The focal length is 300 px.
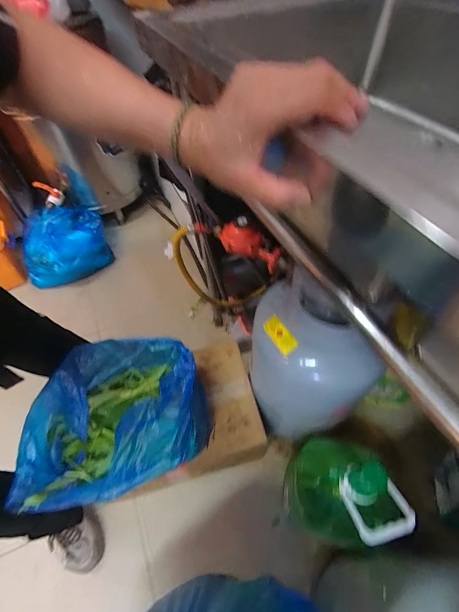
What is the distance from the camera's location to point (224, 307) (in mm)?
1077

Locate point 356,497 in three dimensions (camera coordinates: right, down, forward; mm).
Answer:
(224, 339, 525)

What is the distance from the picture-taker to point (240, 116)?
22.4 centimetres

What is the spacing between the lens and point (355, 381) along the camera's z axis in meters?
0.557

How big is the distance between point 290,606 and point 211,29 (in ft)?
2.963

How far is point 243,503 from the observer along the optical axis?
32.48 inches

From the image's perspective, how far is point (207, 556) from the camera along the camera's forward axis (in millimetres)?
747

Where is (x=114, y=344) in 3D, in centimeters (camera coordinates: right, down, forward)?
(-26.7, 8.8, 69.0)

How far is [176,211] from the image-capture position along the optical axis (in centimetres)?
144.0

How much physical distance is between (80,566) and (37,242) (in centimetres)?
106.5

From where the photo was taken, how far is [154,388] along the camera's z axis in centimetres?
63.2

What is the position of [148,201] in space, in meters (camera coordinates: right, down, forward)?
(-0.384, -0.494, 1.403)

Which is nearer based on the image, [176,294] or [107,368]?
[107,368]

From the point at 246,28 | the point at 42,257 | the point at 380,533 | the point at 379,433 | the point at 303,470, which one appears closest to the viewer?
the point at 246,28

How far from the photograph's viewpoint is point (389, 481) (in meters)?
0.510

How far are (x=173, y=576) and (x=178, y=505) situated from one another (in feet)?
0.482

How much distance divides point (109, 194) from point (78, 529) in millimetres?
1208

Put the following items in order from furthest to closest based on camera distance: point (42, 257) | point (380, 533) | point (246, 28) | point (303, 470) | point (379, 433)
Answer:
point (42, 257), point (379, 433), point (303, 470), point (380, 533), point (246, 28)

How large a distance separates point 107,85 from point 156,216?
1.167 meters

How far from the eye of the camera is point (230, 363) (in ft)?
2.583

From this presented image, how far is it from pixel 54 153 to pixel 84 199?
19.4 cm

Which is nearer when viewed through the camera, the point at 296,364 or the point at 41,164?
the point at 296,364

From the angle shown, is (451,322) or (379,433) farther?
(379,433)
